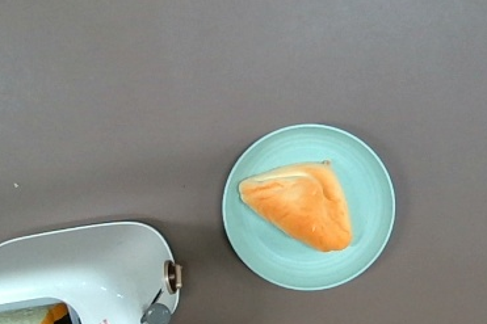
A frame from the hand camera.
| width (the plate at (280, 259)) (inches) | 7.9 |
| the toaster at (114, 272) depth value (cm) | 48.1 |
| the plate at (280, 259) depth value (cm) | 61.7 |
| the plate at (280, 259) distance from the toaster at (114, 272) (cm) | 20.6 |
